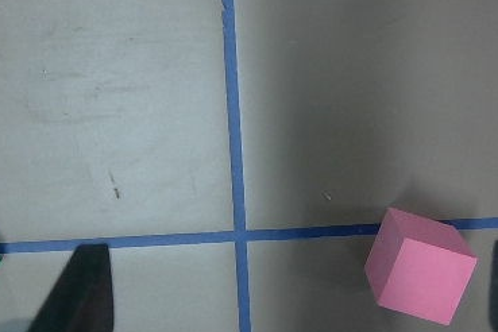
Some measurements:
Q: Would moving the gripper left in the camera's view bring it closer to the pink cube at [420, 265]?
A: no
Q: From the camera's view, which way, left or right, would the gripper need to slide to meet the pink cube at [420, 265]?
A: right
